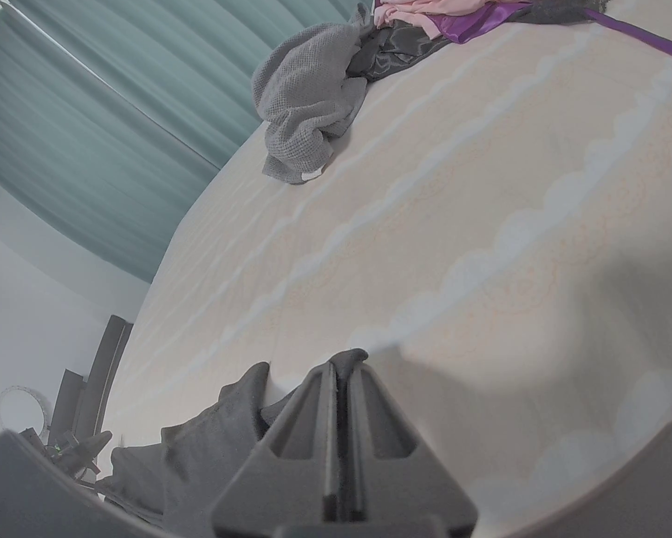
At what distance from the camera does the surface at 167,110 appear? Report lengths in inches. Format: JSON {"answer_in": 41.5}
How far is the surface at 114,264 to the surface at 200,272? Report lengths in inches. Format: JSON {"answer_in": 103.0}
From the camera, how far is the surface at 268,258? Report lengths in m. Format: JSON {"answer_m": 0.223}
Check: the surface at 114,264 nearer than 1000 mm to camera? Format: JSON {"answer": false}
